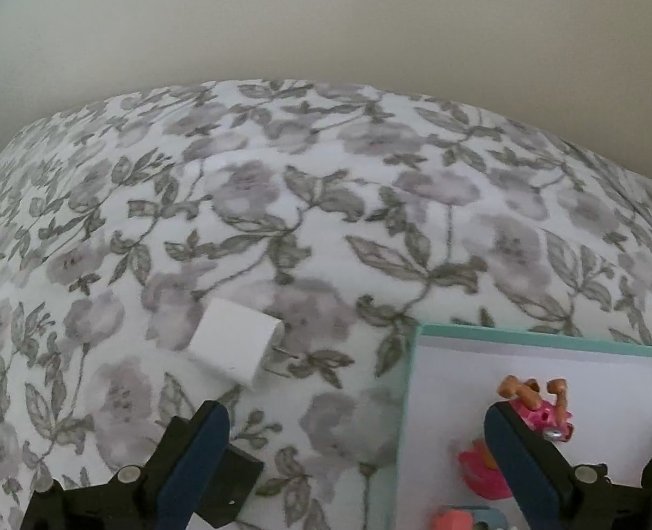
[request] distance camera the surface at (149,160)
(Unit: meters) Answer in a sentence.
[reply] Its depth is about 0.31 meters.
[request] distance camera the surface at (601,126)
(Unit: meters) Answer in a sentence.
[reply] Its depth is about 0.31 meters.
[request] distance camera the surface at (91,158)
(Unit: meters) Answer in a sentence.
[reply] Its depth is about 0.34 meters.
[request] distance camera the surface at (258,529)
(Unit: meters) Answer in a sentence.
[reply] Its depth is about 0.14 meters.
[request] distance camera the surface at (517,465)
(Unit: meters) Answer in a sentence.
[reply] Its depth is about 0.07 meters.
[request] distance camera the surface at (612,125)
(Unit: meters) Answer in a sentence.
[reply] Its depth is about 0.30 meters.
